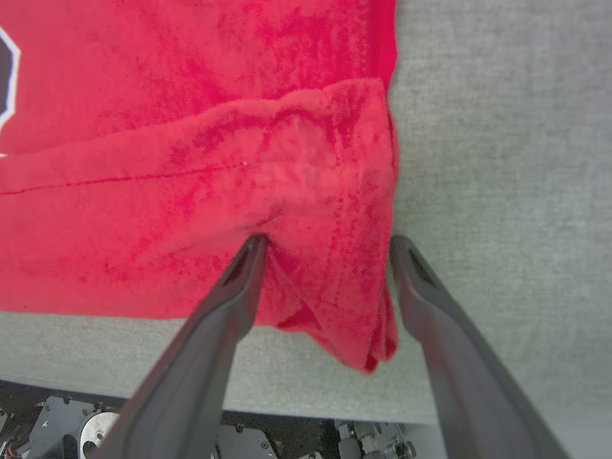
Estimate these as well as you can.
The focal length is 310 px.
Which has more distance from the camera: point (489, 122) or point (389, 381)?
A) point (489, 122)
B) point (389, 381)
B
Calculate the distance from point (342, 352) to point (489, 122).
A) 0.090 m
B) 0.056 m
A
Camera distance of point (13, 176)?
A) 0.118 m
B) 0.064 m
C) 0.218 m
A
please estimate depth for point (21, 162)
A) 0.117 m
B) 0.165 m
A
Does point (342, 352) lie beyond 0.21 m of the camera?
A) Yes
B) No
B
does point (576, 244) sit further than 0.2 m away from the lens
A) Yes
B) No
B
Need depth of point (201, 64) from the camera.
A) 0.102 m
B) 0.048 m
A
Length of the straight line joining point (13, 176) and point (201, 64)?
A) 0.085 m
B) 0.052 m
A
